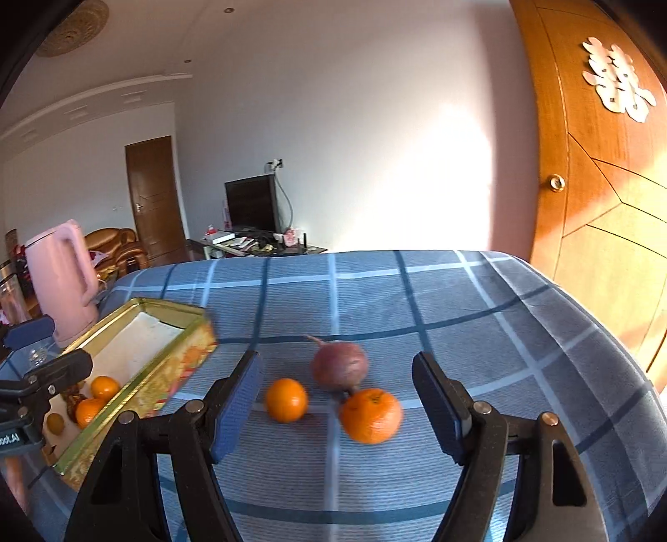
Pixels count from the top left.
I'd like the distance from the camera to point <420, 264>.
Somewhere near 37 cm.
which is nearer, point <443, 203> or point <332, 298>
Point <332, 298> is closer.
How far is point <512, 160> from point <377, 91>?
75 cm or so.
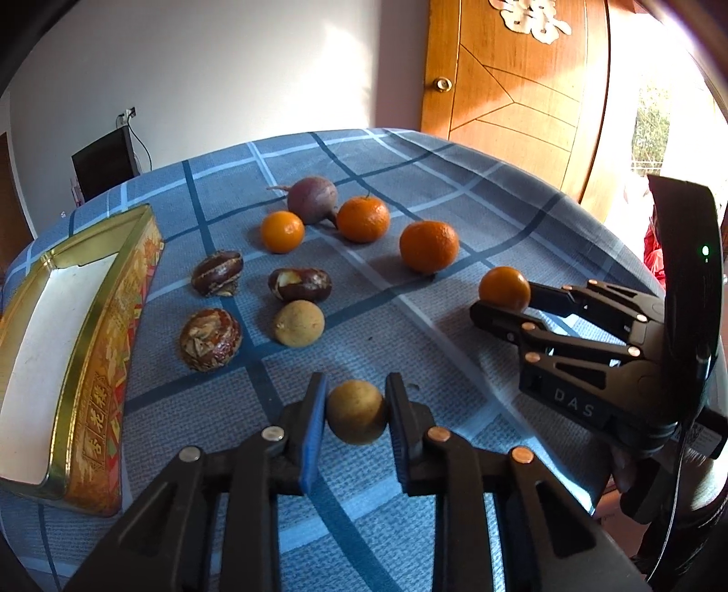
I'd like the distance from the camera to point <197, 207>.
Somewhere near 29 cm.
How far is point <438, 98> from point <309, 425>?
115 cm or so.
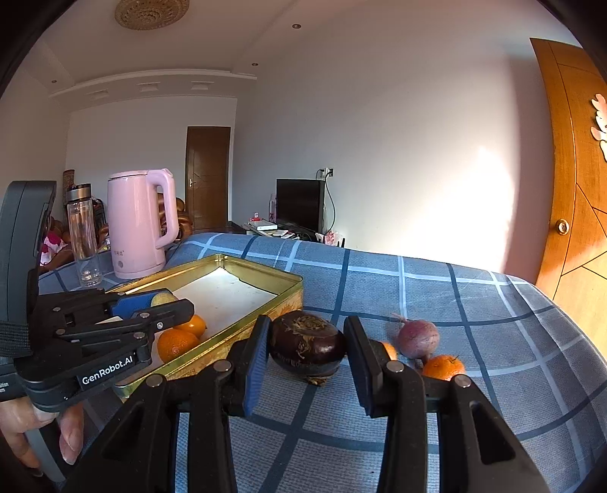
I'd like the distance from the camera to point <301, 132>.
Somewhere near 215 cm.
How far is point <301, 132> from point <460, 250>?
188 cm or so.
